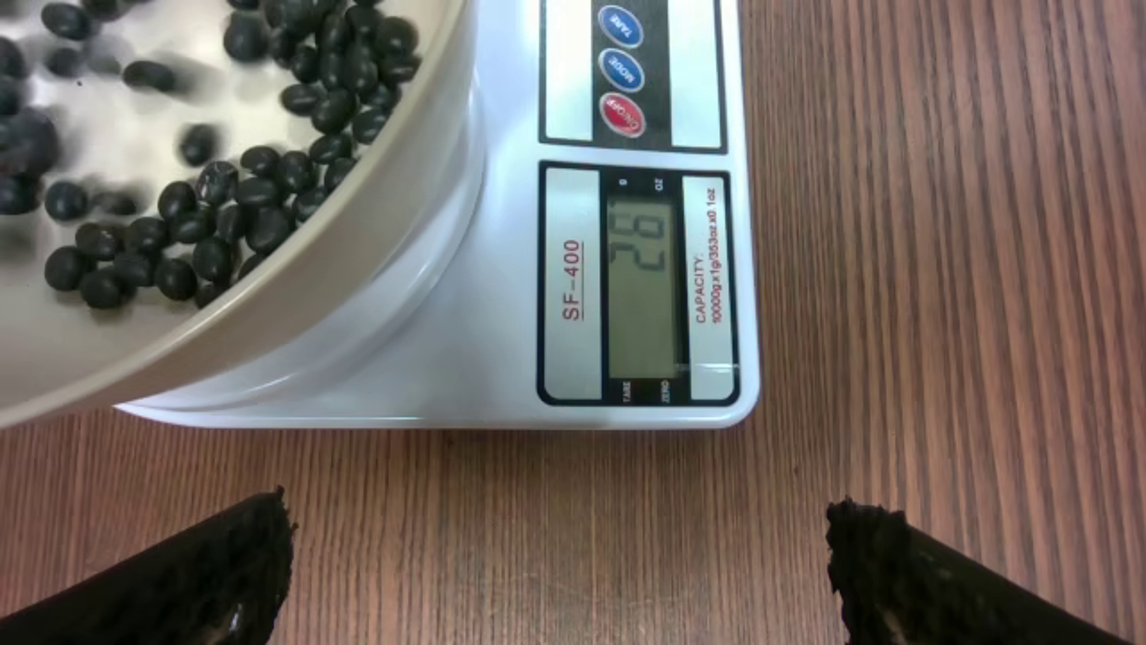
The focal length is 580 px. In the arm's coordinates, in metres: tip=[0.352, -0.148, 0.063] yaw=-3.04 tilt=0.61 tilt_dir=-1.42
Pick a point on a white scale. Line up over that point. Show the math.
White scale: pixel (555, 314)
Spot straight below the gripper: (579, 480)
Offset right in the picture ≈ -0.006 m
Offset up in the picture ≈ 0.045 m
Picture right, in the arm's axes = (cos(yaw), sin(yaw)) = (cos(-3.04), sin(-3.04)) = (-0.995, -0.101)
Picture up, in the arm's axes = (-sin(yaw), cos(yaw)) = (0.101, -0.995)
Move = offset right * picture right + offset up * picture up = -0.006 * (-0.995, -0.101) + 0.045 * (0.101, -0.995) = (0.011, -0.044) m
Goal = tip + move = (0.352, -0.148) + (0.011, -0.044) = (0.363, -0.192) m
Length of the move = sqrt(0.011^2 + (-0.044)^2) = 0.045 m
Lined up already (within 0.02 m)? 0.045 >= 0.02, so no
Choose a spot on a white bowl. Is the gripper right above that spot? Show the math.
White bowl: pixel (153, 357)
Spot straight below the gripper: (579, 480)
Offset right in the picture ≈ -0.051 m
Offset up in the picture ≈ 0.024 m
Picture right, in the arm's axes = (cos(yaw), sin(yaw)) = (cos(-3.04), sin(-3.04)) = (-0.995, -0.101)
Picture up, in the arm's axes = (-sin(yaw), cos(yaw)) = (0.101, -0.995)
Move = offset right * picture right + offset up * picture up = -0.051 * (-0.995, -0.101) + 0.024 * (0.101, -0.995) = (0.053, -0.019) m
Goal = tip + move = (0.352, -0.148) + (0.053, -0.019) = (0.405, -0.167) m
Length of the move = sqrt(0.053^2 + (-0.019)^2) = 0.056 m
Lined up (within 0.02 m)? 0.056 >= 0.02, so no
